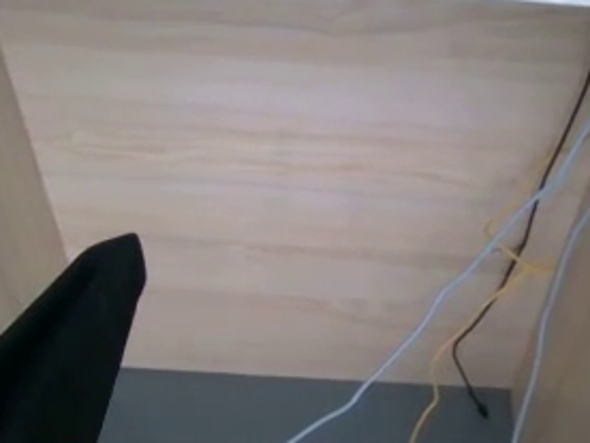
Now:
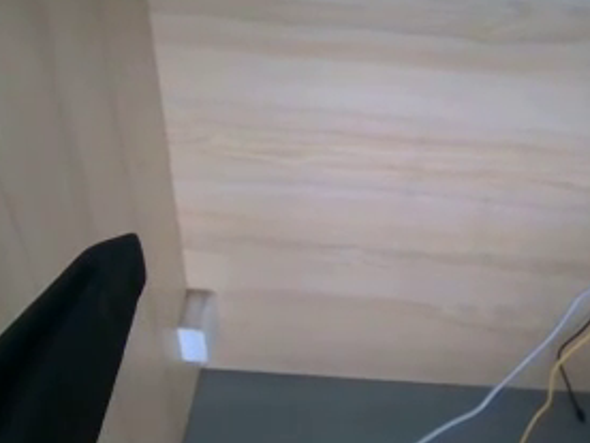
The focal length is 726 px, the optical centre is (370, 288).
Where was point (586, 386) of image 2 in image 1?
[487, 382]
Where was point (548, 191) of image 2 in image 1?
[415, 184]
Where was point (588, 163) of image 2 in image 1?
[451, 155]
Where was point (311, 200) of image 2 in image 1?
[181, 195]
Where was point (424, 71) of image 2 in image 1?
[269, 64]
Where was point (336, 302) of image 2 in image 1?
[225, 298]
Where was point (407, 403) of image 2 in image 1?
[307, 400]
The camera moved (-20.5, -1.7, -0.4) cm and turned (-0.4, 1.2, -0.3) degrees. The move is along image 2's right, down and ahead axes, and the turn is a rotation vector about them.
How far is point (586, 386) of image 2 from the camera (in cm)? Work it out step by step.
Same point in image 1: (487, 382)
Lens distortion: small
With the camera's turn undone = (487, 382) rotated by (0.4, -1.2, 0.3) degrees = (471, 377)
Parallax in x = 471 - 586 = -115 px
Pixels from centre = 471 - 370 = 101 px
Depth = (focal length · move right - pixels from centre · move ahead) / parallax = (726 · (-20.5) - 101 · (-0.4)) / (-115) = (-14883 - (-40.4)) / (-115) = -14842.6 / (-115) = 129.1 cm
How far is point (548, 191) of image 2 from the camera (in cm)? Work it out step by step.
Same point in image 1: (415, 184)
Lens distortion: small
With the camera's turn undone = (415, 184) rotated by (0.4, -1.2, 0.3) degrees = (400, 179)
Parallax in x = 400 - 548 = -148 px
Pixels from centre = 400 - 370 = 30 px
Depth = (focal length · move right - pixels from centre · move ahead) / parallax = (726 · (-20.5) - 30 · (-0.4)) / (-148) = (-14883 - (-12)) / (-148) = -14871 / (-148) = 100.5 cm
